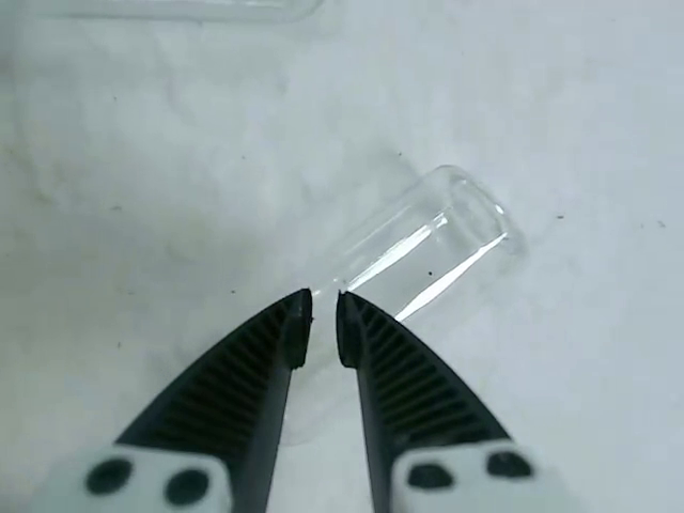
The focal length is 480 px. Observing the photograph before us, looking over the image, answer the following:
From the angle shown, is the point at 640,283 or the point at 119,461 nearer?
the point at 119,461

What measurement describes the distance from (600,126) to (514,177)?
0.045 m

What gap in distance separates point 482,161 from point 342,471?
5.49 inches

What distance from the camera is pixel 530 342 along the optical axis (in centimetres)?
20.7

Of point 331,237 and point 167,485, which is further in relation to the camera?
point 331,237

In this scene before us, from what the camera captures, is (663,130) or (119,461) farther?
(663,130)

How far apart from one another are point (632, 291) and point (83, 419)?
0.754 ft

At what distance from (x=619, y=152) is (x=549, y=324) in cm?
8.1

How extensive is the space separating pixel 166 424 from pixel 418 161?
0.482ft

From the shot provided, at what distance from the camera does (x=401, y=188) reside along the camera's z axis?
0.201 metres

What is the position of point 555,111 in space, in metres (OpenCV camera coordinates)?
(0.094, -0.059, 0.210)

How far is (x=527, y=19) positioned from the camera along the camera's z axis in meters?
0.211

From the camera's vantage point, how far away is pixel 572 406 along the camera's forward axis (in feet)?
0.686

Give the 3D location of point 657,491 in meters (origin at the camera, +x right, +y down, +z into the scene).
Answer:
(0.142, 0.107, 0.212)

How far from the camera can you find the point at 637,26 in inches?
8.56

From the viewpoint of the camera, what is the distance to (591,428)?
21.0 centimetres

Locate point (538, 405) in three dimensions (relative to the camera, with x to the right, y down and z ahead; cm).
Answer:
(8.6, 6.7, 20.7)

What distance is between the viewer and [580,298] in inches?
8.25

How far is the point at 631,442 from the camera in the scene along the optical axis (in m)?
0.212

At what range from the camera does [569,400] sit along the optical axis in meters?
0.209

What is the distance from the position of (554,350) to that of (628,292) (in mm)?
43
